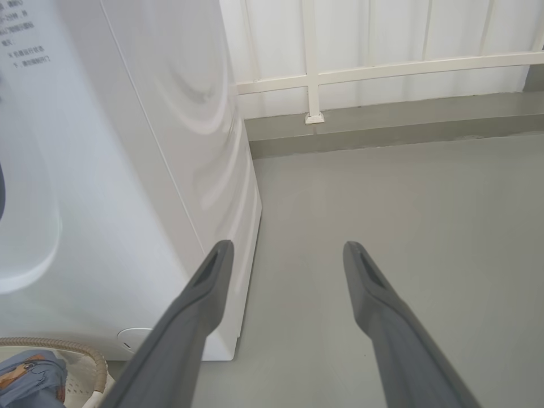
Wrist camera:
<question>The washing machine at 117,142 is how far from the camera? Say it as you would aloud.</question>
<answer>two hundred twenty-four millimetres</answer>
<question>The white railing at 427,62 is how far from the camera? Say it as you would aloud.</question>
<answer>nine hundred sixty-five millimetres</answer>
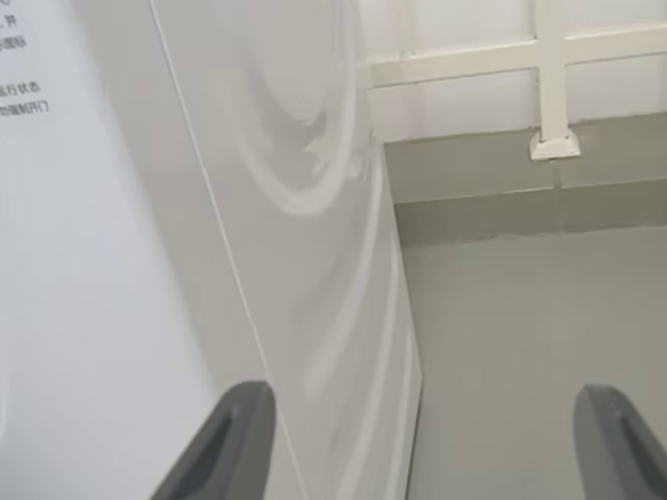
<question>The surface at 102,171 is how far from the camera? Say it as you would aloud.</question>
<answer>two hundred sixty-eight millimetres</answer>
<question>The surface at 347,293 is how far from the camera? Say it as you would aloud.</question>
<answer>five hundred twenty-five millimetres</answer>
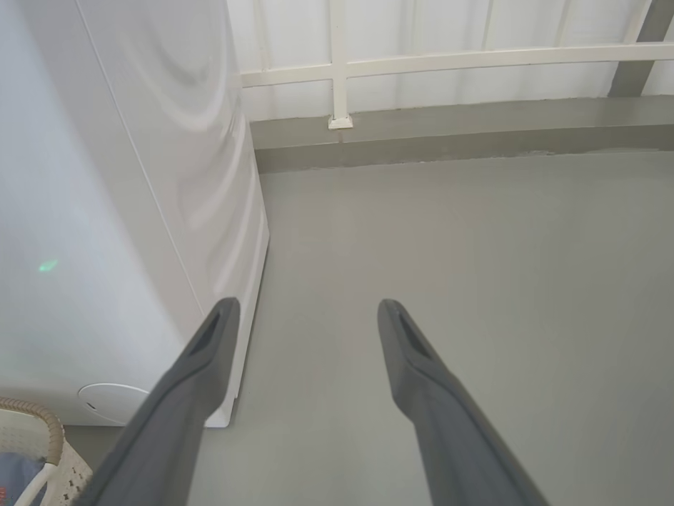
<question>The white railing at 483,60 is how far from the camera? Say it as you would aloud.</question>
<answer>one thousand twelve millimetres</answer>
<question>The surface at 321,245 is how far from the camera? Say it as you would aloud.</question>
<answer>seven hundred forty-seven millimetres</answer>
